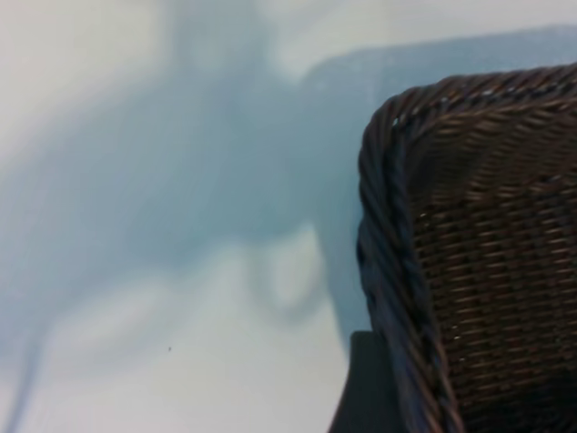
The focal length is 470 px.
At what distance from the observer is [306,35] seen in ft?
0.723

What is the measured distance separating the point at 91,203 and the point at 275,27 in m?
0.113

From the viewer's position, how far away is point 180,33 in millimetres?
209

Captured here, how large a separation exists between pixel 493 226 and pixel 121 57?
0.603 feet

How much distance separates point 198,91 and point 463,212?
13.3 centimetres

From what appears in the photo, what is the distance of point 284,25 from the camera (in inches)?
8.61

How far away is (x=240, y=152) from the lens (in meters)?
0.208

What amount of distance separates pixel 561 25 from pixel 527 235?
0.121 metres

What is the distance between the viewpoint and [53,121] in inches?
7.67

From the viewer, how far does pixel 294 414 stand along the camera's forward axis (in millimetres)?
201

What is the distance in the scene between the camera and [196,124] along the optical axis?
20.6 cm

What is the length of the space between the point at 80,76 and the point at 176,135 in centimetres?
4.6

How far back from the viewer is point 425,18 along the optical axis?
9.25 inches

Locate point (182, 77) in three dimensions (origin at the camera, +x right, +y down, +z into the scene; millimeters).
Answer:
(-47, -61, 207)

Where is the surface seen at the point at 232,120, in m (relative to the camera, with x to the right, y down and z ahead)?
(-0.025, -0.043, 0.209)

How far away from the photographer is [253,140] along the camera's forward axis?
21.0cm

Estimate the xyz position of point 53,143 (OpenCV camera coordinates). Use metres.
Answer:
(-0.096, -0.030, 0.194)

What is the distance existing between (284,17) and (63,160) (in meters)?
0.117
